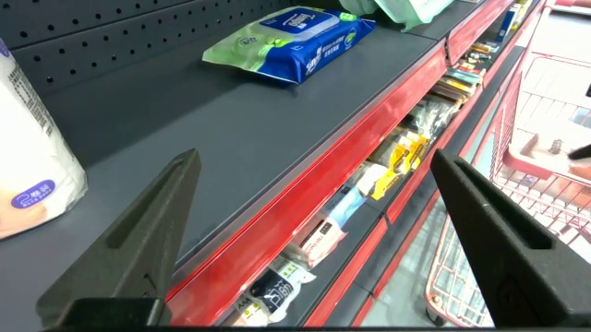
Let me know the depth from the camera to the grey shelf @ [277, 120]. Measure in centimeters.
Roughly 29.6 centimeters
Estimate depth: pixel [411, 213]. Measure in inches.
Roughly 47.7 inches
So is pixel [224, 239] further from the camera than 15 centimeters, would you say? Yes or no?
Yes
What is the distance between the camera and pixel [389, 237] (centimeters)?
Roughly 114.5 centimeters
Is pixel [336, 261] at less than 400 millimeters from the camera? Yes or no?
No
